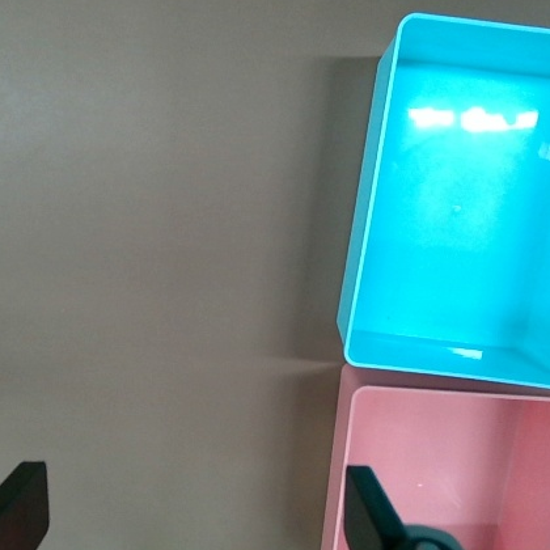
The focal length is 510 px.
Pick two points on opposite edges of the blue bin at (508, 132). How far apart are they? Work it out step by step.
Actual size ≈ 31.5 cm
Edges: (471, 377), (523, 26)
Size in the image = sqrt((523 - 471)^2 + (377 - 26)^2) = 355 px
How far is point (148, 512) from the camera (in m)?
0.616
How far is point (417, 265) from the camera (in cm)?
55.2
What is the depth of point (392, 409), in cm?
58.0
